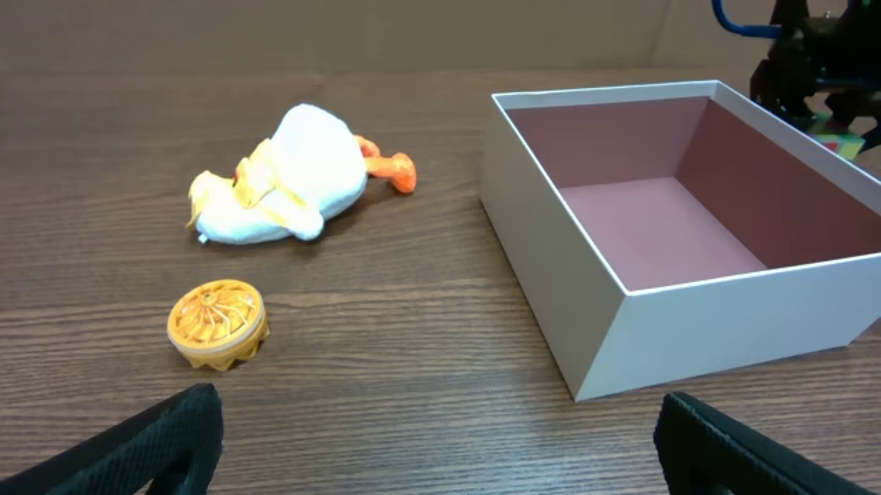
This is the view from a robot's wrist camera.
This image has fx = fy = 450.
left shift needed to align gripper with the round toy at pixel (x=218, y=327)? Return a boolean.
true
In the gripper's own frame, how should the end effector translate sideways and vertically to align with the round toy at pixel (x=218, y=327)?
left 123 mm and down 74 mm
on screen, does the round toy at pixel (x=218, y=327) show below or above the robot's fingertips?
above
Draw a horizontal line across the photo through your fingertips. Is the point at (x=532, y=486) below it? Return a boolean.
true
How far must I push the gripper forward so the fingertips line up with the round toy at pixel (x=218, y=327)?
130 mm
